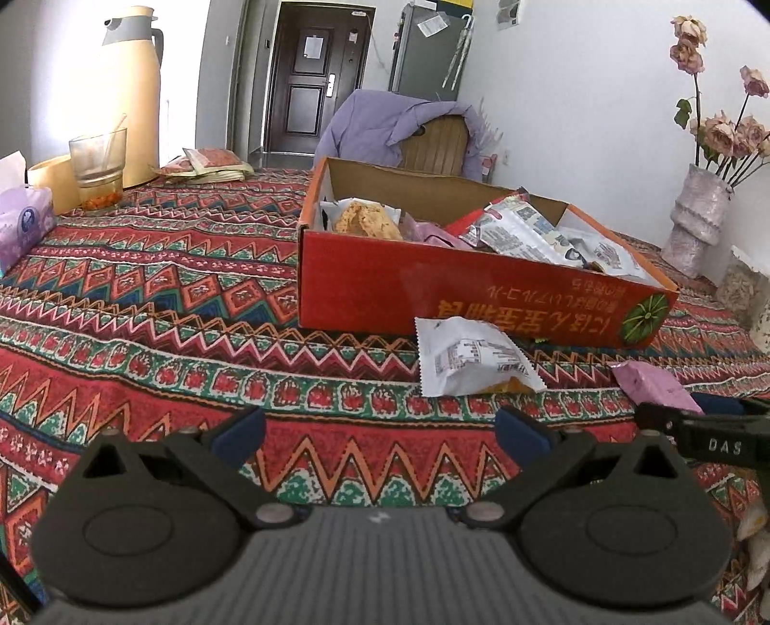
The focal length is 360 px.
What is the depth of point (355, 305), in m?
0.220
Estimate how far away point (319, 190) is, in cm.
26.7
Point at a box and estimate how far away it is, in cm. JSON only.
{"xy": [356, 283], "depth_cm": 20.9}
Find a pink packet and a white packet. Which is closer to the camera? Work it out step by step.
Pink packet: at (643, 381), depth ~ 20.7 cm
White packet: at (466, 356), depth ~ 18.6 cm
Comparison: 18.6 < 20.7
Closer: white packet
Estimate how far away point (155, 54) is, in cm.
36.0
